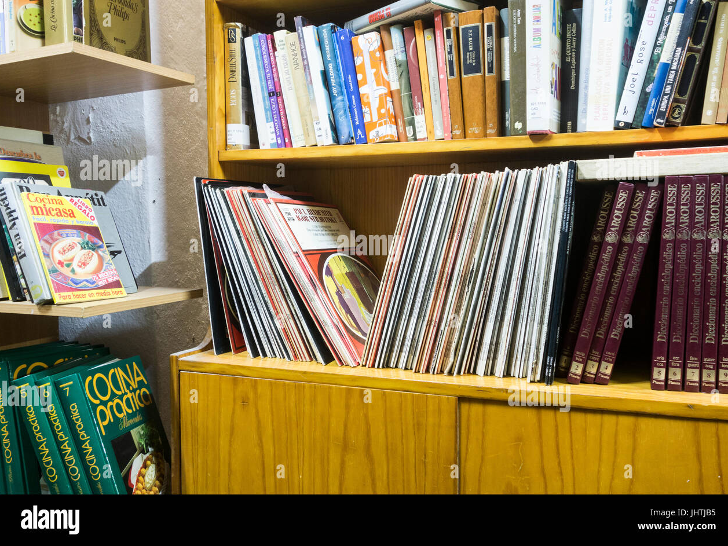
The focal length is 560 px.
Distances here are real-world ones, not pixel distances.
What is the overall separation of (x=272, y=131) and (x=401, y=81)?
288 millimetres

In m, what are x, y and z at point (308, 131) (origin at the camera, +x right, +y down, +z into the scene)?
(-0.11, -0.29, 1.14)

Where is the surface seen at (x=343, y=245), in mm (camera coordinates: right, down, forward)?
(-47, -64, 1287)

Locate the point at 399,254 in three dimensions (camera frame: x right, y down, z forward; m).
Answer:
(0.07, -0.03, 1.04)

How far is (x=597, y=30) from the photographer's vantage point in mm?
922

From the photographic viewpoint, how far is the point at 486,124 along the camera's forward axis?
3.30ft

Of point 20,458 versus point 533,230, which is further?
point 20,458

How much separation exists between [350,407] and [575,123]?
0.64 meters

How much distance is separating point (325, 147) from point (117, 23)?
0.57 metres

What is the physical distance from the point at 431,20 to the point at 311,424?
0.79 m

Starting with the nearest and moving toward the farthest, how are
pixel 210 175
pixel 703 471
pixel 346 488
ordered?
pixel 703 471, pixel 346 488, pixel 210 175

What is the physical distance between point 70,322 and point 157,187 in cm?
52

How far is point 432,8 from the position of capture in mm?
1021

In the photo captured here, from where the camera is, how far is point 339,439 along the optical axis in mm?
1007

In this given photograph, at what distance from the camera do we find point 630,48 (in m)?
0.93

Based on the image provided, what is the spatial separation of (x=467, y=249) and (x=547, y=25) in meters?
0.39

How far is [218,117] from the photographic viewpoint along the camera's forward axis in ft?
3.87

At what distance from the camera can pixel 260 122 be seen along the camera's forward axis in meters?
1.18

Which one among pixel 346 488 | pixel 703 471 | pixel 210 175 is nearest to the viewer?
pixel 703 471

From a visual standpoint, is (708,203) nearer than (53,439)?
Yes

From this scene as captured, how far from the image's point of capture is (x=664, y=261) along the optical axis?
88 centimetres

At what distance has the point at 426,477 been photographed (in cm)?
96
